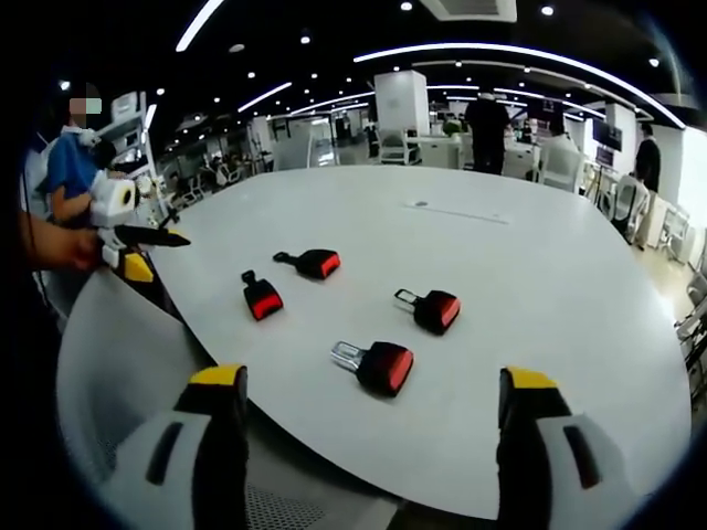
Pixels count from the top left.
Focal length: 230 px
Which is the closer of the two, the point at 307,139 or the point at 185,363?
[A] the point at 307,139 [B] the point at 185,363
[B]
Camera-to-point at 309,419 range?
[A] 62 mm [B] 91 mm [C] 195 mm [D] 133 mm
[C]
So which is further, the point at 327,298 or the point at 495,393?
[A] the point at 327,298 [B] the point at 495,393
[A]
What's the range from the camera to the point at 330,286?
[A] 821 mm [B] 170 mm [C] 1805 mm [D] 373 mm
[D]
